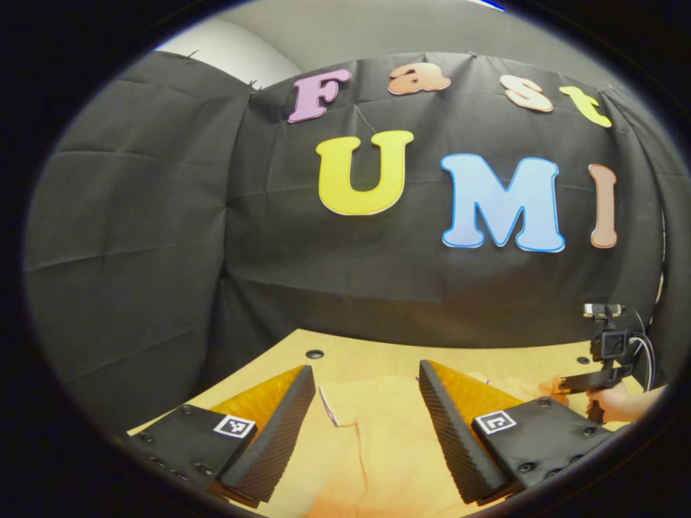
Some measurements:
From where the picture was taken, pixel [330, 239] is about 31.3 inches away.
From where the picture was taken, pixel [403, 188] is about 27.5 inches away.
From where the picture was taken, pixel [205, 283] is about 35.6 inches away.
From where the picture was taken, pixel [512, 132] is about 19.9 inches away.
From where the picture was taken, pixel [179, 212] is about 31.2 inches away.
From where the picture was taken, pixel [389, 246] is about 28.2 inches away.
